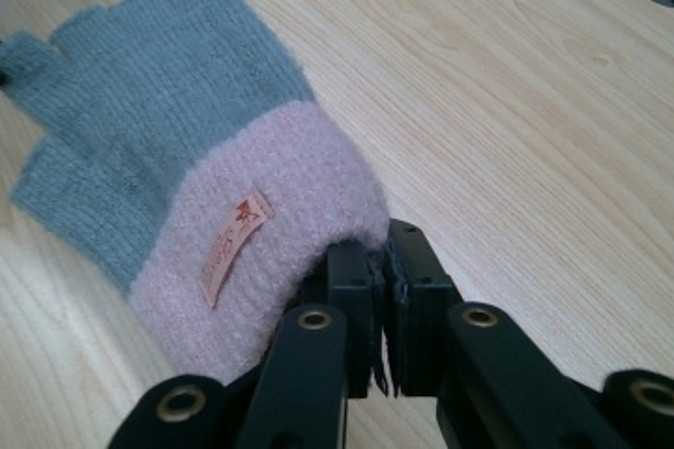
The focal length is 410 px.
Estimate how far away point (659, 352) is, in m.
0.168
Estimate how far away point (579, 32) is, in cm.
24.4
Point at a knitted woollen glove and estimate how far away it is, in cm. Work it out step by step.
Pixel: (163, 92)
Opposite edges: (79, 250), (285, 54)
Size in the image = √((285 − 79)² + (250 − 54)²) = 284 px
Actual size ≈ 9.0 cm
Distance from the camera = focal length × actual size / size in the image = 410 × 9.0 / 284 = 13.0 cm
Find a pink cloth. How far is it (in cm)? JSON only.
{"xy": [324, 219], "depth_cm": 8.7}
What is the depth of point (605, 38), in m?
0.243
